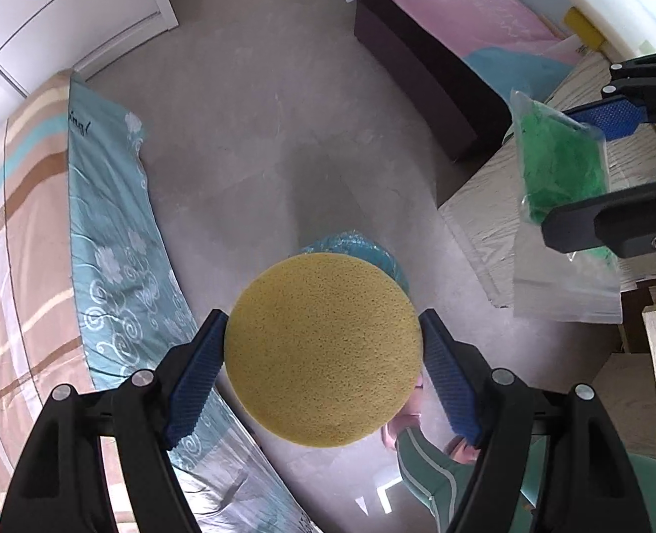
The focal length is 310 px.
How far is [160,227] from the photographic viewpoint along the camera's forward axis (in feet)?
2.56

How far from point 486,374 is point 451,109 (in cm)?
80.9

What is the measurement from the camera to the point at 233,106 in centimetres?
85.0

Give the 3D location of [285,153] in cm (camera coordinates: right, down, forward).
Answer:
(-12.0, -31.8, 82.5)

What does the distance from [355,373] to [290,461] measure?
2.585 feet

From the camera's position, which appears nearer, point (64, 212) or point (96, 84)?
point (64, 212)

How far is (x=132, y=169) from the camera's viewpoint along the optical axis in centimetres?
62.9

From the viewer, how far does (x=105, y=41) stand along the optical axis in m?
0.79

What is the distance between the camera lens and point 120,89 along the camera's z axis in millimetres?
868

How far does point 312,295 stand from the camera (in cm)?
10.0

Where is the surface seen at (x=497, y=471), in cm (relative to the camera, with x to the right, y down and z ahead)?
(3.4, 4.3, 4.6)

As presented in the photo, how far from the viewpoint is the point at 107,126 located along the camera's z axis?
53.6 cm

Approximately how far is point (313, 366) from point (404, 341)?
0.098ft

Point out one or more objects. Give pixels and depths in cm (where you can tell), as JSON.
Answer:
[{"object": "green bag", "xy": [562, 169], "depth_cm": 7.9}, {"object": "round yellow sponge", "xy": [322, 352], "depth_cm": 9.3}, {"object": "teal skirt", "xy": [107, 239], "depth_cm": 43.6}, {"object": "pale wooden board", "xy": [502, 224], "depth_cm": 56.2}, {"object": "blue bag", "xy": [362, 254]}]

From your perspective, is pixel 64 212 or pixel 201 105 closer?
pixel 64 212

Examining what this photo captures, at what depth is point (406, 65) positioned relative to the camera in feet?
2.46

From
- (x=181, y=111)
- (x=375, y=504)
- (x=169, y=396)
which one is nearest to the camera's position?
(x=169, y=396)

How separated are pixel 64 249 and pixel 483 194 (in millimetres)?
782
